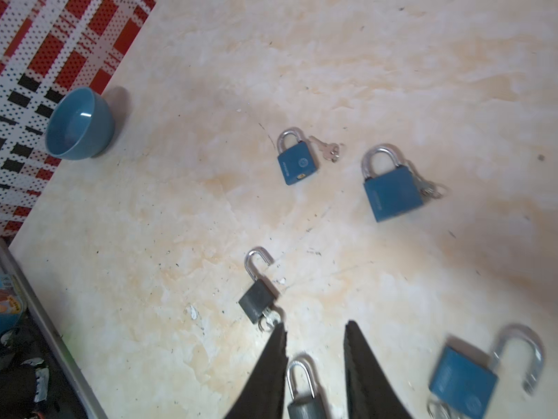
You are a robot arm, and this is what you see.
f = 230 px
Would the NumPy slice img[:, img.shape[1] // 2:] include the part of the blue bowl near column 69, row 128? no
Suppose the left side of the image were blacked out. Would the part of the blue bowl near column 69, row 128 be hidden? yes
